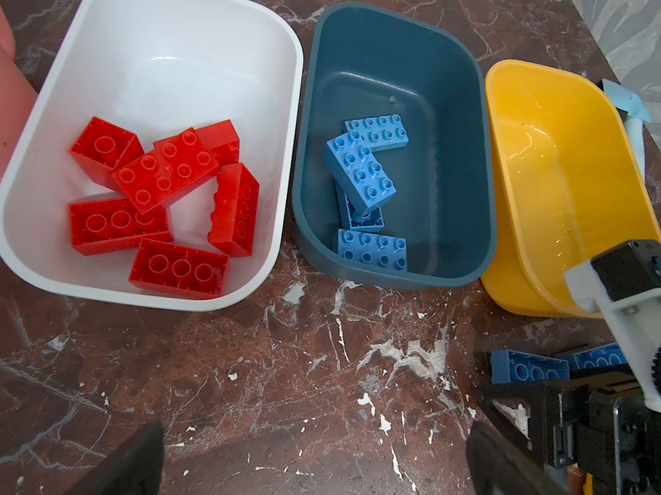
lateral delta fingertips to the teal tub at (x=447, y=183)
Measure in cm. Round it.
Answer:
Probably 14 centimetres right.
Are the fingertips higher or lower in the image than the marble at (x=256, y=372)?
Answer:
In the image, the fingertips appear lower than the marble at (x=256, y=372).
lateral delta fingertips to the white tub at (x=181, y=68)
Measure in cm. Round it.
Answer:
Probably 12 centimetres left.
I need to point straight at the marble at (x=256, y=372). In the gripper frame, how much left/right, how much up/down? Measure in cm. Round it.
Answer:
Move the gripper 4 centimetres left and 9 centimetres down.
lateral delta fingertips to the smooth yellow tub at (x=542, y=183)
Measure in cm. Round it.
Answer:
Probably 27 centimetres right.
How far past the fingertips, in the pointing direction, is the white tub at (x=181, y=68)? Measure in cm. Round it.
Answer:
28 centimetres in the pointing direction.
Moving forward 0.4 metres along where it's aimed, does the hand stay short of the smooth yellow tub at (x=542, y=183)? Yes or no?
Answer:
No.
